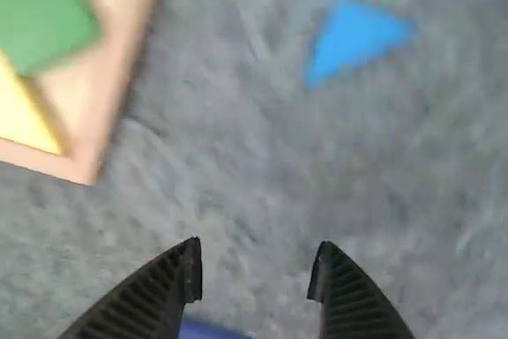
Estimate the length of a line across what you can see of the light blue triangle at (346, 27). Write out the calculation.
True span ~ 2.8 cm
Edge pixels: (334, 0), (364, 63)
Span in the image = sqrt((364 - 334)**2 + (63 - 0)**2) = 70 px
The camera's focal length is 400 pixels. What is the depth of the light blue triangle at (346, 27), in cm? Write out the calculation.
Depth = focal length * true span / span in the image = 400 * 2.8 / 70 = 16.0 cm
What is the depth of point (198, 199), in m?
0.181
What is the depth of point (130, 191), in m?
0.178
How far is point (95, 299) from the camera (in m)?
0.194
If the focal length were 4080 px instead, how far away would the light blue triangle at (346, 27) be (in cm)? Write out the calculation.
Depth = focal length * true span / span in the image = 4080 * 2.8 / 70 = 163.2 cm
